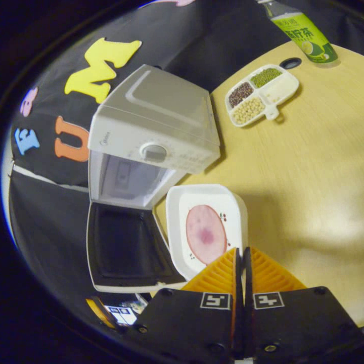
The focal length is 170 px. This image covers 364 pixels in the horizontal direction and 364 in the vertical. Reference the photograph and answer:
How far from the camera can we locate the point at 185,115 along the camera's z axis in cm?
29.1

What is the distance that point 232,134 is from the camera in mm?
297

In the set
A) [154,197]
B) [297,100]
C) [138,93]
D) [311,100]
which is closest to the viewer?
[311,100]

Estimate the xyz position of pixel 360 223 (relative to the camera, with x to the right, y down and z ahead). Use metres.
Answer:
(0.171, 0.050, 0.082)

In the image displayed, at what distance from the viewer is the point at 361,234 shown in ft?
0.253

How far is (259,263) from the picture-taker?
10.0 centimetres

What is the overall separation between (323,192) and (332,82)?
206 mm

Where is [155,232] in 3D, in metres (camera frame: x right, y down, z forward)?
(-0.100, 0.191, 0.532)

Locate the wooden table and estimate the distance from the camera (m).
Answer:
(343, 167), 0.112 m

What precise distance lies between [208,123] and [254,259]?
30.2 cm

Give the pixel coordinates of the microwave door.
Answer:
(124,250)

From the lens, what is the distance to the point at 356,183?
3.71 inches

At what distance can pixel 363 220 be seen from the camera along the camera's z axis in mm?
79

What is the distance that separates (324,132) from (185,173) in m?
0.318

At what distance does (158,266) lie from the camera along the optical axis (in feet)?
1.510

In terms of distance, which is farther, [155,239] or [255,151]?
[155,239]

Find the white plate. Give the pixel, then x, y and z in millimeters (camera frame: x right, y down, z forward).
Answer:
(179, 202), at (-4, 38, 266)

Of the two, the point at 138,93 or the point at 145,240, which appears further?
the point at 145,240

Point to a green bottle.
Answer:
(304,33)

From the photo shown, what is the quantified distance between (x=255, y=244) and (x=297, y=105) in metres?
0.255

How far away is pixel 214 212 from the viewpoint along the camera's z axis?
0.191m
